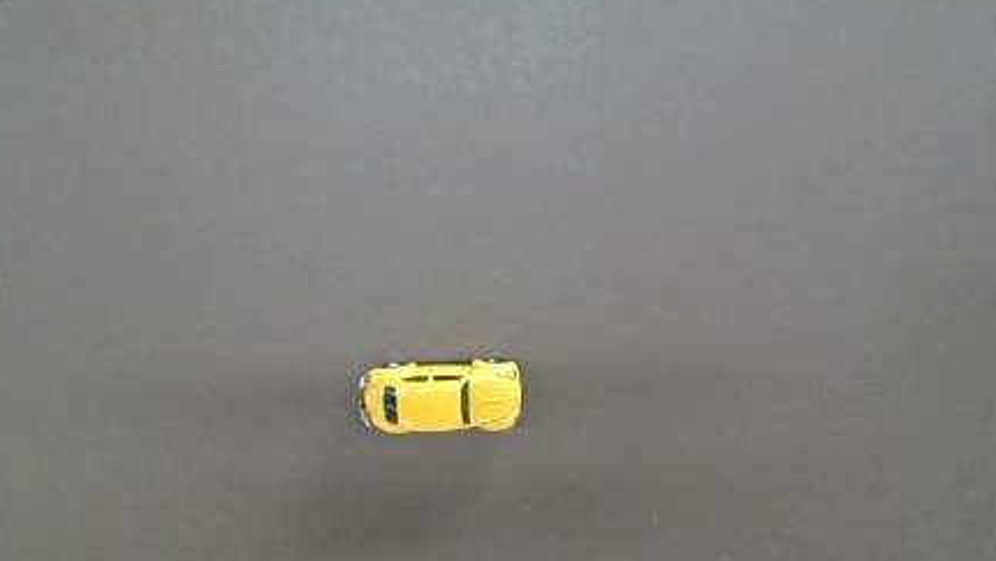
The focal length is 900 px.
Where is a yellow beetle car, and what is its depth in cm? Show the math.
Pixel: (459, 395)
Edge pixels: (359, 397), (519, 393)
Size in the image = √((519 - 359)² + (397 - 393)²) = 160 px
True size ≈ 10.7 cm
Depth = focal length × true size / size in the image = 900 × 10.7 / 160 = 60.2 cm
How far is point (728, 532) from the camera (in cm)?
64.6
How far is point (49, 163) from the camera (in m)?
0.594
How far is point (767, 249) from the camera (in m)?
0.602
